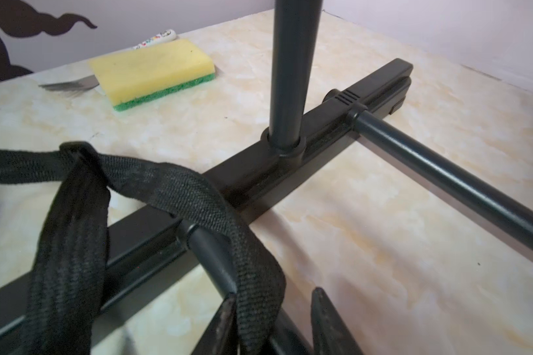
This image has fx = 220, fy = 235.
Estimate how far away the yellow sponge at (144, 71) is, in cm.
23.8
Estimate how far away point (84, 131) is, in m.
0.206
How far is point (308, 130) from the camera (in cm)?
17.4
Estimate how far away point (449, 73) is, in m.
0.331
